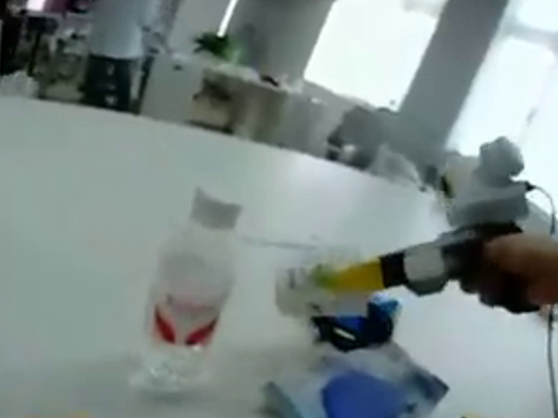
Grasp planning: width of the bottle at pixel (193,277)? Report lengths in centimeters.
5.1 cm.

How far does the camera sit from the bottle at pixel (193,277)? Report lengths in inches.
10.4 in.

